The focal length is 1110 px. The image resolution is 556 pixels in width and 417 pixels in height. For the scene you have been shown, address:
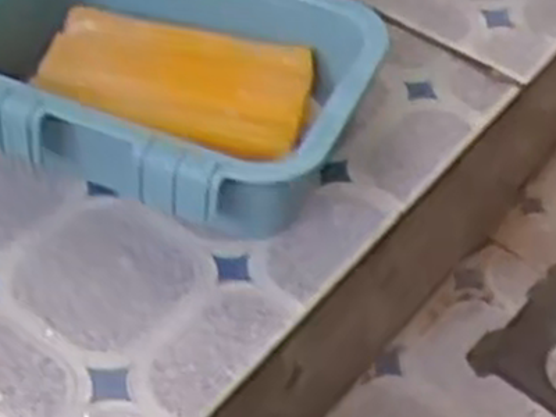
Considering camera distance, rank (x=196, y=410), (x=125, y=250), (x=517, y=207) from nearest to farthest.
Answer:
(x=196, y=410)
(x=125, y=250)
(x=517, y=207)

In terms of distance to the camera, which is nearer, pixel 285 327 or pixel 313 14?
pixel 285 327

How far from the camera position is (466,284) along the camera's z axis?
2.008ft

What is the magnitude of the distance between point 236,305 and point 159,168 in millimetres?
65

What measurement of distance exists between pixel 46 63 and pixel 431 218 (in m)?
0.20

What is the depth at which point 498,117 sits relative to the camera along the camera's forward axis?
54.8 cm

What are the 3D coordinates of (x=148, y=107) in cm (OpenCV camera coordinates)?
(-5.8, -4.5, 50.0)

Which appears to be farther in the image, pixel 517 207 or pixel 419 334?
pixel 517 207

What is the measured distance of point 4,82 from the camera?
1.505 feet

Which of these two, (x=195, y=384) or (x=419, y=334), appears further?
(x=419, y=334)

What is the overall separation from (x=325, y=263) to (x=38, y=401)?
5.27 inches

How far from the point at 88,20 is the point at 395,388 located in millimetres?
238

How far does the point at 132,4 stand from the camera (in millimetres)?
536

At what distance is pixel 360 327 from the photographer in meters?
0.55

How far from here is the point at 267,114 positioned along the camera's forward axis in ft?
1.62

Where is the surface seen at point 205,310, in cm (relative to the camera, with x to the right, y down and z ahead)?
(-3.0, 4.2, 45.4)

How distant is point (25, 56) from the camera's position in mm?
527

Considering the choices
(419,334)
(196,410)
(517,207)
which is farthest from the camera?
(517,207)

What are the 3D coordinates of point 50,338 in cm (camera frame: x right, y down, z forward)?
(-9.0, 5.1, 44.0)

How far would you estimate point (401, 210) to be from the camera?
0.50 m

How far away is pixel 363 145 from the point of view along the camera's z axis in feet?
1.74

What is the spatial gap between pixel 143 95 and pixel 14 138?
2.75 inches

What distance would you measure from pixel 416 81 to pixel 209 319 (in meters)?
0.18
